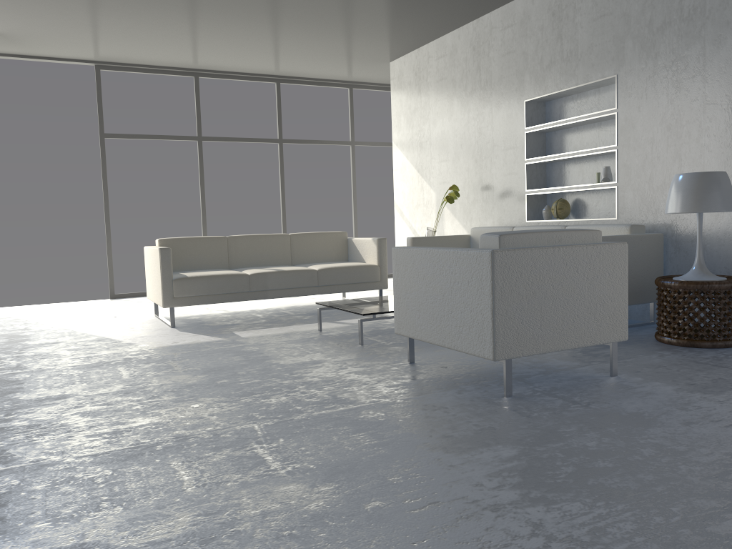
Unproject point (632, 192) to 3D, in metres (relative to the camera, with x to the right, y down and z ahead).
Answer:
(1.80, -0.55, 4.27)

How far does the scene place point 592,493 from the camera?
1.63m

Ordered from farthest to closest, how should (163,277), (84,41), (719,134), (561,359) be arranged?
(84,41) → (163,277) → (719,134) → (561,359)

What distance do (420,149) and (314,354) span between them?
3641 millimetres

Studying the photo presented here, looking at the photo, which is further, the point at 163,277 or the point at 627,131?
the point at 163,277

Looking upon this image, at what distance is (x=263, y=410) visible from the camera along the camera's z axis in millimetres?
2467

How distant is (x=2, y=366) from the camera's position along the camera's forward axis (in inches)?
137

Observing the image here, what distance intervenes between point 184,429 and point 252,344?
1609 millimetres

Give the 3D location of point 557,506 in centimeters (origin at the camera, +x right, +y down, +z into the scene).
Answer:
(47, 57, 156)

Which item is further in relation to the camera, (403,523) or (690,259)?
(690,259)

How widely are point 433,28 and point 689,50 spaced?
2592mm

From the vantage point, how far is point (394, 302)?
3160mm

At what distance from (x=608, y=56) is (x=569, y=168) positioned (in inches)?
37.4

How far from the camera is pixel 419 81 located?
21.5 ft

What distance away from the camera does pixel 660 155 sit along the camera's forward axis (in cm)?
406

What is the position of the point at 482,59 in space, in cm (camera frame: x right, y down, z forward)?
(103, -190, 560)

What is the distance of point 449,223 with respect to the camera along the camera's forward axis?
20.4ft

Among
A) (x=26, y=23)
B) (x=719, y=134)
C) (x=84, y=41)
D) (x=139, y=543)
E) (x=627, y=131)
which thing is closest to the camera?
(x=139, y=543)

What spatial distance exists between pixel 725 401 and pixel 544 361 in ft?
2.96

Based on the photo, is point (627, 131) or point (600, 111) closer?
point (627, 131)

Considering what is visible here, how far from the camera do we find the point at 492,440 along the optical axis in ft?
6.71

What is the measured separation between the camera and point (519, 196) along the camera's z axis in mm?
5288

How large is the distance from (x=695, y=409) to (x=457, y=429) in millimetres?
888
